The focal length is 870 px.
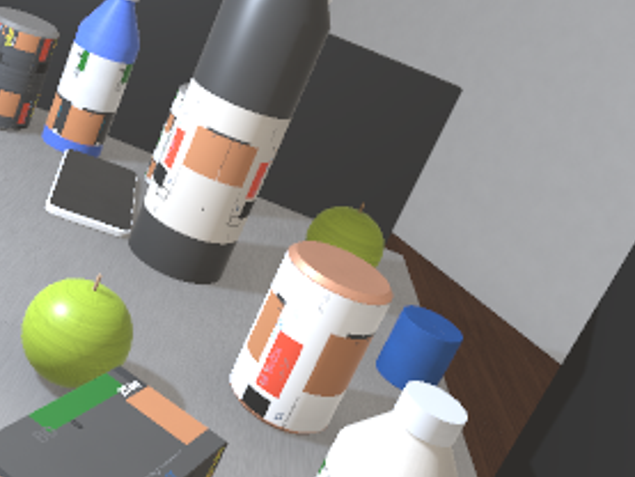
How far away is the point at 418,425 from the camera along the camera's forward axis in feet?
1.328

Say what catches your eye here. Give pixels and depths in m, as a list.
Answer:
- can [310,338]: 0.556 m

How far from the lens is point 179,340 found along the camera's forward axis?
2.061 feet

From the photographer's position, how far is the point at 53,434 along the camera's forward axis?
1.150 feet

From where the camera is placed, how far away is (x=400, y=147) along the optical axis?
3.695ft

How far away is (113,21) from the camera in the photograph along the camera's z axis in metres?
0.825

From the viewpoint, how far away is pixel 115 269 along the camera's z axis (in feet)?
2.238

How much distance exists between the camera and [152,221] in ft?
2.321

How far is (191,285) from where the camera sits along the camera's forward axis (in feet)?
2.352
